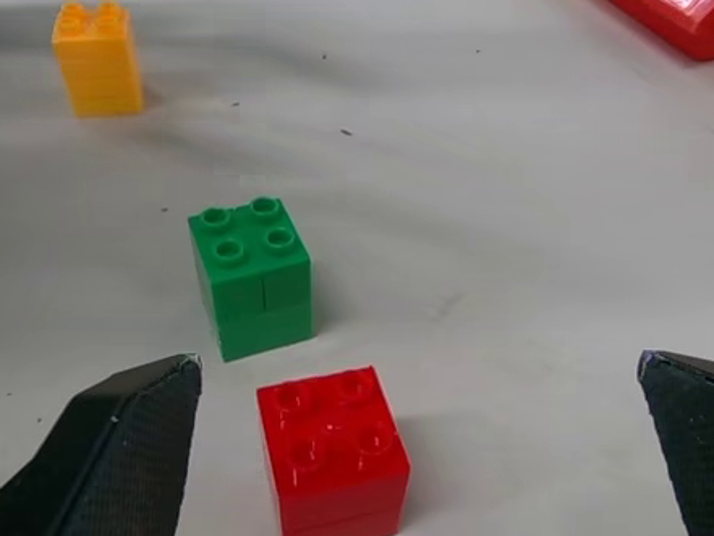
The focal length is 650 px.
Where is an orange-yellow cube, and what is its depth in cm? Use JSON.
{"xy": [97, 59], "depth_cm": 27.3}
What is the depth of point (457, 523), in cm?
17.2
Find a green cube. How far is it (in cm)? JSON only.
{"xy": [253, 274], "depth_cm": 18.3}
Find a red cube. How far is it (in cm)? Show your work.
Pixel: (334, 462)
Edge pixels: (269, 475), (406, 450)
Size in pixels = sqrt((406 - 269)^2 + (475 - 450)^2) = 139 px
Real size ≈ 3.1 cm
Depth = focal length * real size / size in pixels = 650 * 3.1 / 139 = 14.5 cm
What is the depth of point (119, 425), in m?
0.071
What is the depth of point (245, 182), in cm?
26.5
